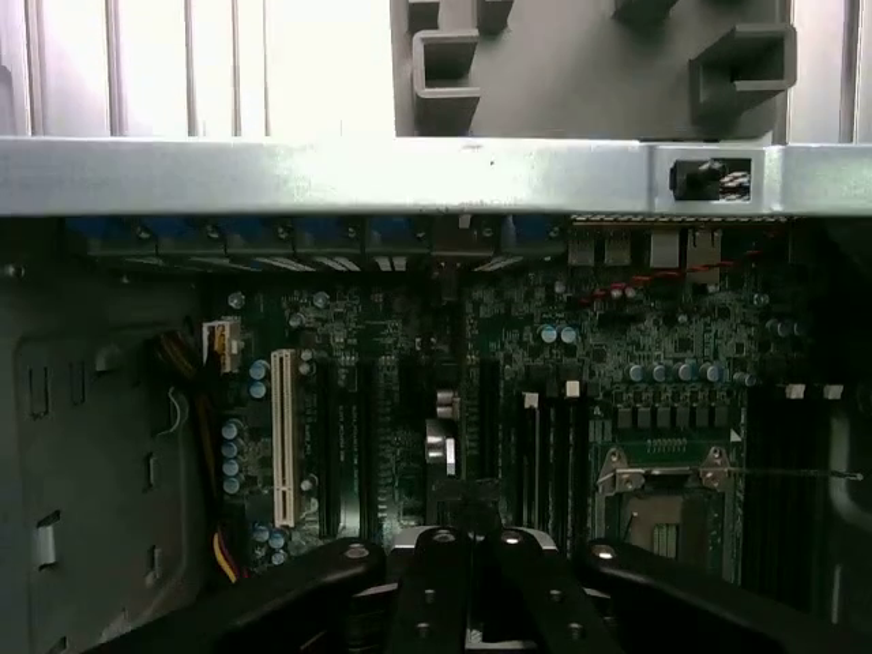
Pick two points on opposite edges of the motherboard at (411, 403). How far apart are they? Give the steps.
Actual span ≈ 27.2 cm
Opposite edges: (225, 403), (747, 403)
Span in pixels = 747 - 225 = 522 px
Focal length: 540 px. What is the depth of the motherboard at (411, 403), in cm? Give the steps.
Depth = focal length · actual span / span in pixels = 540 · 27.2 / 522 = 28.1 cm
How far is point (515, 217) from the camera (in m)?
0.152
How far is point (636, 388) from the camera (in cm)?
28.0
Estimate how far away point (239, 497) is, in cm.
26.9
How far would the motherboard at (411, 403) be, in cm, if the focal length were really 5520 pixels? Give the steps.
Depth = focal length · actual span / span in pixels = 5520 · 27.2 / 522 = 287.6 cm
